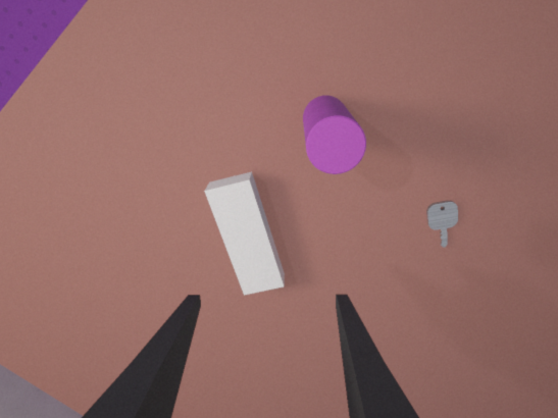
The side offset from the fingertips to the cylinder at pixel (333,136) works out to 32 millimetres to the right.
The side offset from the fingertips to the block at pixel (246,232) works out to 30 millimetres to the left.
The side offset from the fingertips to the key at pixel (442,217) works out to 140 millimetres to the right.
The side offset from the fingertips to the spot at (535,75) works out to 191 millimetres to the right.
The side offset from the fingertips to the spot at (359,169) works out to 65 millimetres to the right.
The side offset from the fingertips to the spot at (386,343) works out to 107 millimetres to the right.
